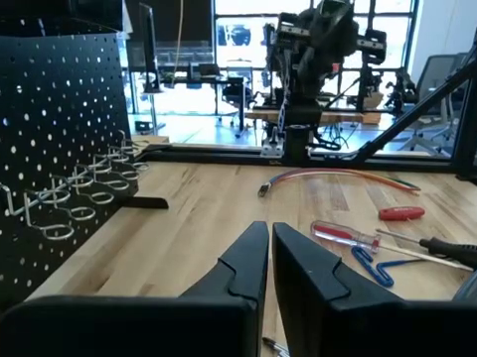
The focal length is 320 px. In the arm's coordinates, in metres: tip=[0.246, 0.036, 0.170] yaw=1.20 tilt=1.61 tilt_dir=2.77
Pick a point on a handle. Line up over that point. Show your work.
Handle: at (472, 256)
Spot straight below the gripper: below the picture
Error right in the picture ≈ 0.281 m
Error up in the picture ≈ 0.257 m
Picture right, in the arm's axes = (cos(yaw), sin(yaw)) = (cos(1.20), sin(1.20)) = (0.362, 0.932)
Picture up, in the arm's axes = (-sin(yaw), cos(yaw)) = (-0.932, 0.362)
Move = error right × picture right + error up × picture up = 0.281 × (0.362, 0.932) + 0.257 × (-0.932, 0.362) = (-0.138, 0.355) m
Goal = tip + move = (0.246, 0.036) + (-0.138, 0.355) = (0.108, 0.391) m
Distance to move = √((-0.138)² + 0.355²) = 0.381 m
Lined up before the move (within 0.02 m)? 0.381 ≥ 0.02, so no
